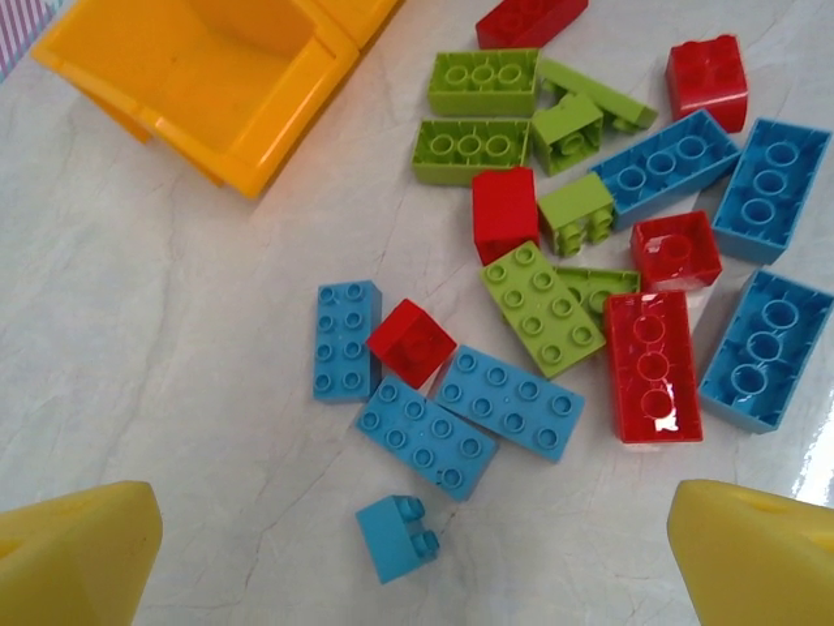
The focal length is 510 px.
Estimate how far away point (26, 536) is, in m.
0.069
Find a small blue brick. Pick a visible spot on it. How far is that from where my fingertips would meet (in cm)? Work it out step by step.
Where the fingertips would meet: at (413, 508), depth ≈ 9.3 cm
Small blue brick: at (400, 537), depth ≈ 21.9 cm
Forward = object depth - fingertip depth = 21.9 - 9.3 = 12.6 cm
Right of the fingertips ≈ -0.5 cm
Down from the fingertips ≈ 6.1 cm
Total distance = sqrt(forward^2 + right^2 + down^2) = sqrt(12.6^2 + (-0.5)^2 + 6.1^2) = 14.0 cm
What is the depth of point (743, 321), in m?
0.223
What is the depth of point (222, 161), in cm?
30.0
